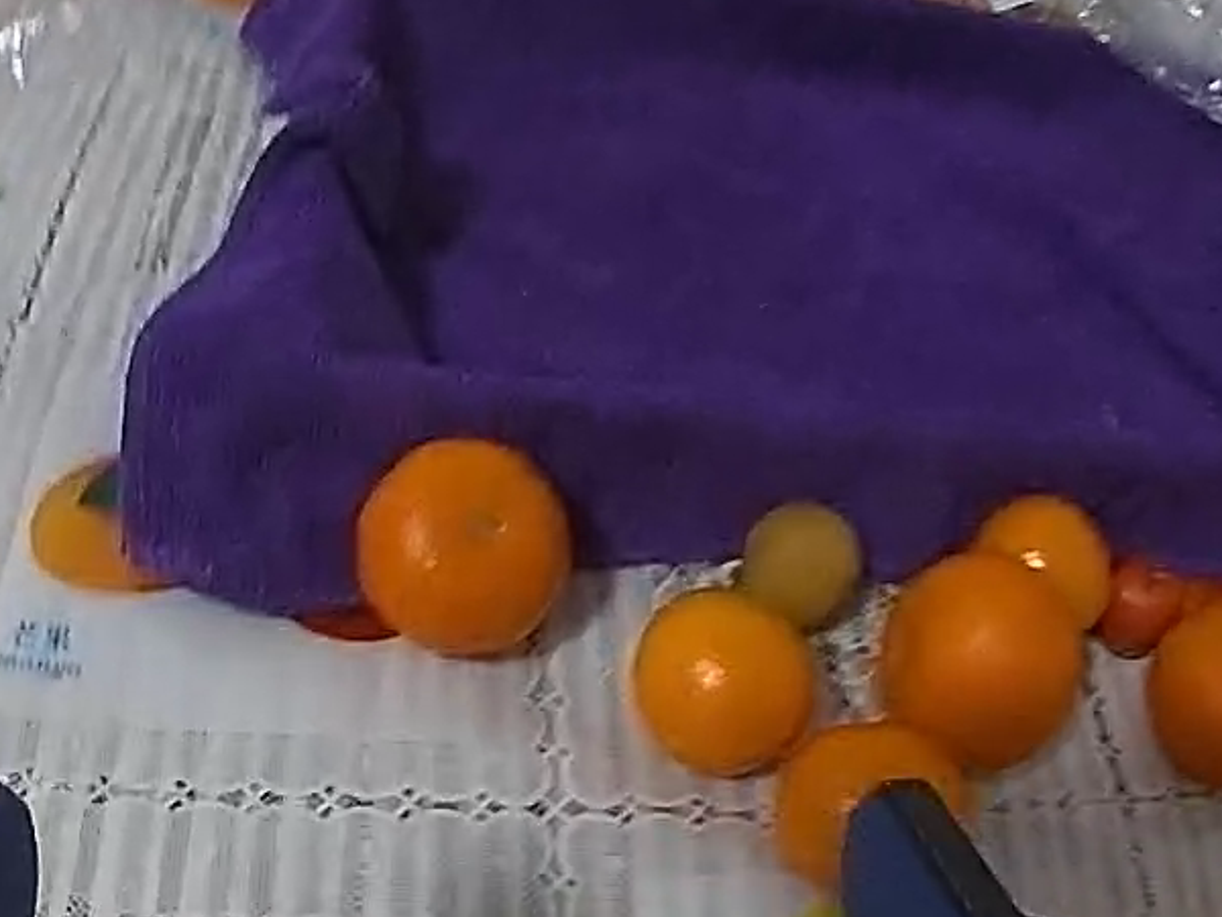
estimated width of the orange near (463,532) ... 3.9 centimeters
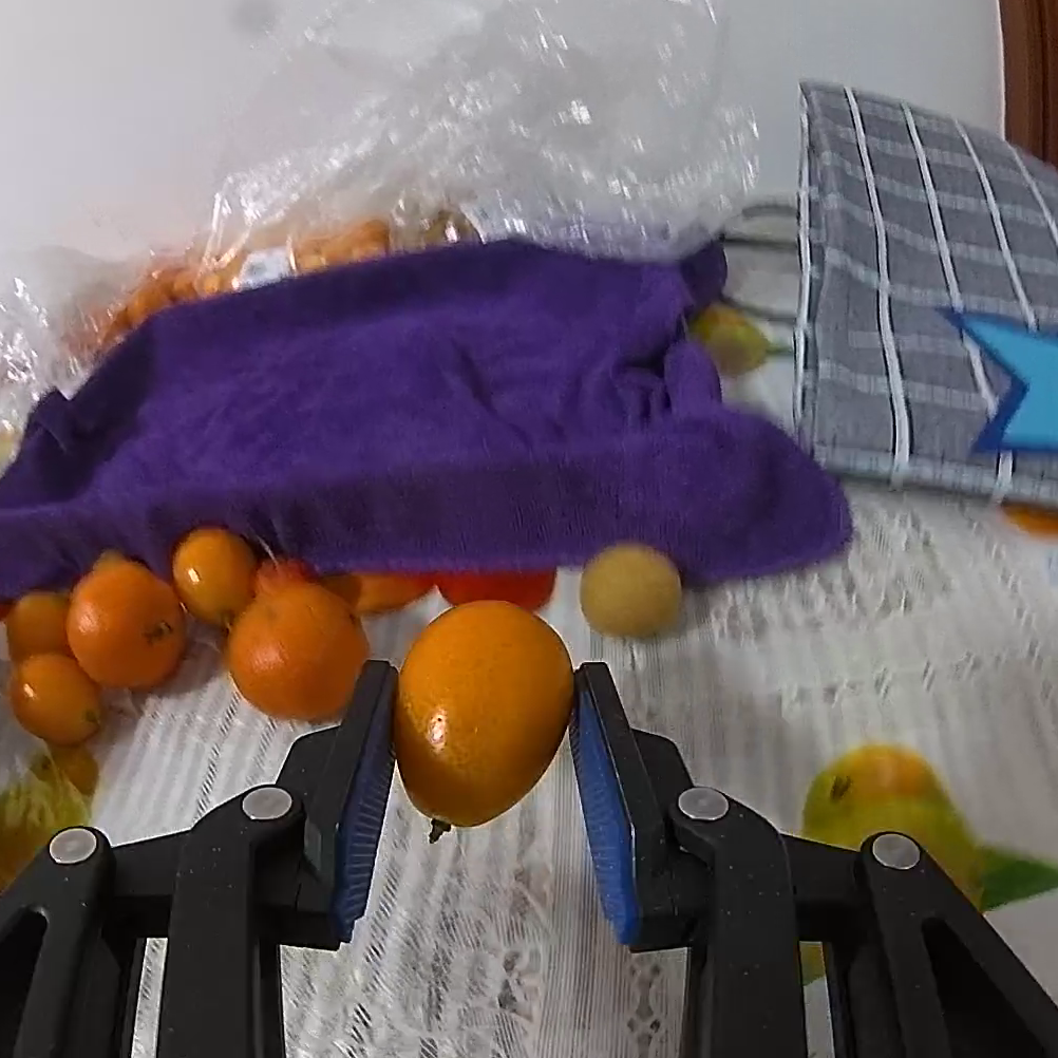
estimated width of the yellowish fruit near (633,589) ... 2.7 centimeters
